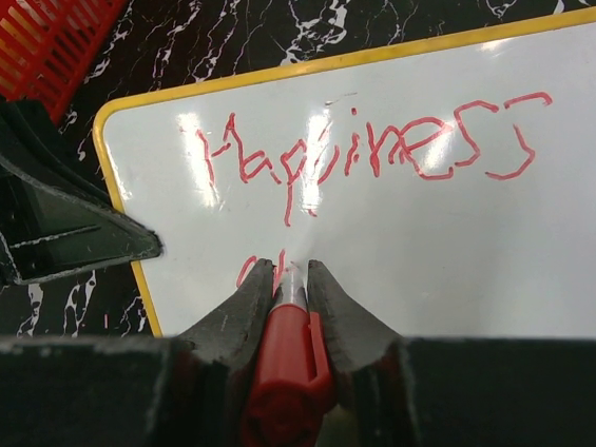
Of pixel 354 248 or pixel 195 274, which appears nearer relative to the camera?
pixel 354 248

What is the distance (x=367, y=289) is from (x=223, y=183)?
92 millimetres

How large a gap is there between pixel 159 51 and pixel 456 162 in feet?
1.320

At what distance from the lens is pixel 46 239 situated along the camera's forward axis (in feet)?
0.730

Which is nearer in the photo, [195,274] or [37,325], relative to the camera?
[195,274]

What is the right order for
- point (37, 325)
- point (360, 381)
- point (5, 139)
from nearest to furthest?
point (360, 381) → point (5, 139) → point (37, 325)

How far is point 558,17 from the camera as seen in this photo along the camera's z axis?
0.546 ft

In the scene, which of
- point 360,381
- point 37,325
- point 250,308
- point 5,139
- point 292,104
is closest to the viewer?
point 360,381

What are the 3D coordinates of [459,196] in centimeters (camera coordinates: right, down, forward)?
(7.6, -1.3, 19.4)

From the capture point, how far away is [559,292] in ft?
0.653

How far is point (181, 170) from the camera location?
0.212 metres

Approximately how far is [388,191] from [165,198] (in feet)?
0.380

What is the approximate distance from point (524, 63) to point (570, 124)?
33mm

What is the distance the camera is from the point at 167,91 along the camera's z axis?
0.663ft

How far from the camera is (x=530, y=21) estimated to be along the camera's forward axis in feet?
0.554

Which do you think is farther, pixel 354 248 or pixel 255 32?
pixel 255 32

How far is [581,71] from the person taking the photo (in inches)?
6.71

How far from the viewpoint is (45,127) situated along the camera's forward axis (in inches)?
9.66

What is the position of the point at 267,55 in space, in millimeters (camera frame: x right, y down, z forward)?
(-31, -173, 421)

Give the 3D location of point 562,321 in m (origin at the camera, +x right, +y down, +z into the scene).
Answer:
(0.131, 0.048, 0.203)

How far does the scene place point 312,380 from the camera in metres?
0.066

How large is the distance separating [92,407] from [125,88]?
496 millimetres
